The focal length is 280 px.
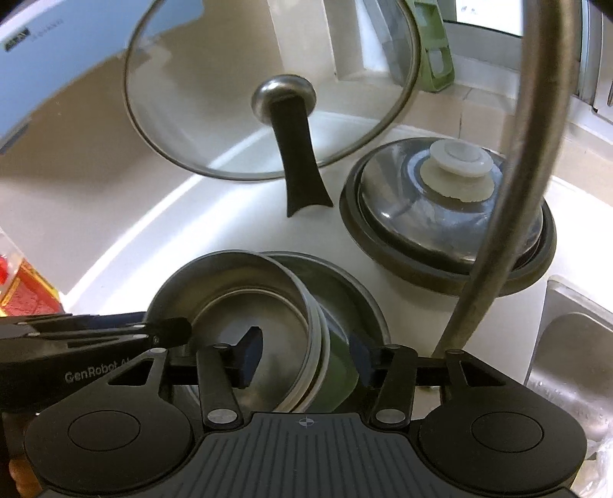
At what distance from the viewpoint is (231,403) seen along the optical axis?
60 millimetres

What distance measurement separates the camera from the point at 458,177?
0.630 feet

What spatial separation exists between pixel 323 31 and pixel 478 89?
244 millimetres

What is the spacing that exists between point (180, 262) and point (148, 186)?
109 millimetres

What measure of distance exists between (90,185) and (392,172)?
1.056 feet

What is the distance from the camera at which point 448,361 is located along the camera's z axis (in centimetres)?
7.8

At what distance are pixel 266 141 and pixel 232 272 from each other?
13.08 inches

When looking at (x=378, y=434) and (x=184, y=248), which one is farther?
(x=184, y=248)

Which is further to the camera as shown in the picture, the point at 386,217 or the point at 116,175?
the point at 116,175

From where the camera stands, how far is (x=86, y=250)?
27.7 cm

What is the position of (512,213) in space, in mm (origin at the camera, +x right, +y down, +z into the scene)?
(68, -15, 73)

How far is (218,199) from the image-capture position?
0.404 m

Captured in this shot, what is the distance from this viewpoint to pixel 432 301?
248 millimetres

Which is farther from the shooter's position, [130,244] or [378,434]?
[130,244]

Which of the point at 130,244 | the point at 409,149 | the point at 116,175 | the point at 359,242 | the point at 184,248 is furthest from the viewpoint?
the point at 184,248

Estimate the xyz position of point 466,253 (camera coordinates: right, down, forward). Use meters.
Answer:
(0.107, -0.004, 0.165)

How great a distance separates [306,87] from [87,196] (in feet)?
0.884

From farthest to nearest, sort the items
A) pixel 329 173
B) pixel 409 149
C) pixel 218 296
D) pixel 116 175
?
pixel 329 173 > pixel 116 175 > pixel 409 149 > pixel 218 296

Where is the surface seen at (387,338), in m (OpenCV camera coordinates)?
(0.062, 0.058, 0.198)

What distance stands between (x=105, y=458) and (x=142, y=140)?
0.350 metres

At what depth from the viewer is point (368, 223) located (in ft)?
0.683

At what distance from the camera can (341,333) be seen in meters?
0.220

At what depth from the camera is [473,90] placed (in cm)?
30.2
